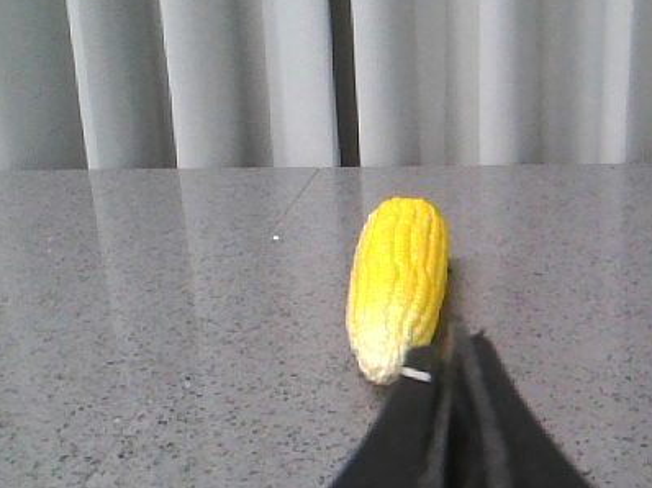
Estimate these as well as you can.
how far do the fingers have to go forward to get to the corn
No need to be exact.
Along the tool axis, the corn sits beyond the tool tip by 24 centimeters.
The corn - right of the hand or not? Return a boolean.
False
